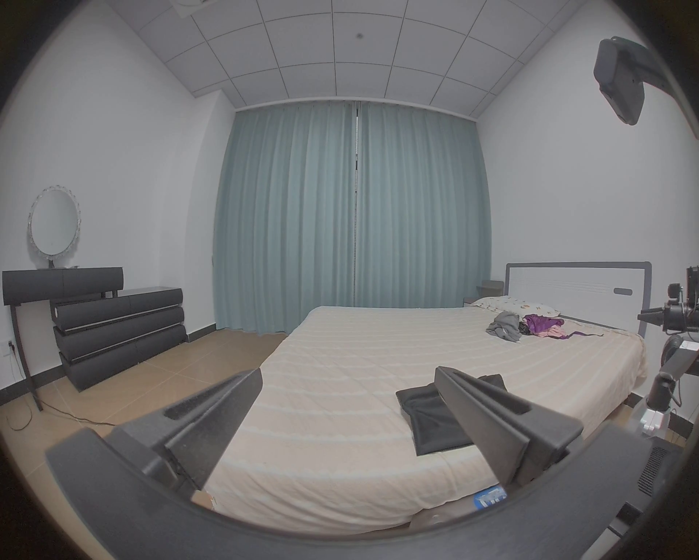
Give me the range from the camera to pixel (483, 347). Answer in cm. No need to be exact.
about 72 cm
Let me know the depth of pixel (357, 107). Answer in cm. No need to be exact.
about 184 cm
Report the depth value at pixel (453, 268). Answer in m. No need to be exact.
about 1.97 m
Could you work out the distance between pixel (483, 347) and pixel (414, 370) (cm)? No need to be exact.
about 42 cm
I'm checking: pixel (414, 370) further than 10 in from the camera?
yep
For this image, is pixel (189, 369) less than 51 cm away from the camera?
nope
